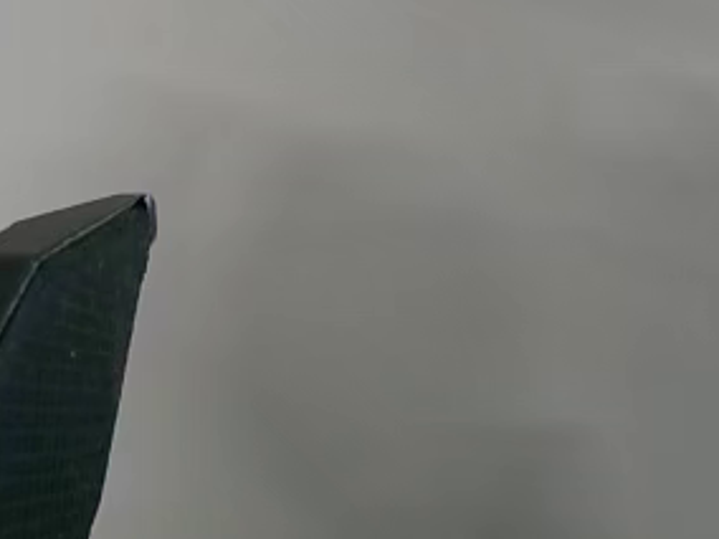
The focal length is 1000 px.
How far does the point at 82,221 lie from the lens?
0.089 metres

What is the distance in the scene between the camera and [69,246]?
8.1 cm

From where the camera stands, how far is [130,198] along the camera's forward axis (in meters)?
0.100

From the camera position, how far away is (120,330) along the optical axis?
0.304 feet

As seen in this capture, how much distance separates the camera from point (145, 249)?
10.1cm
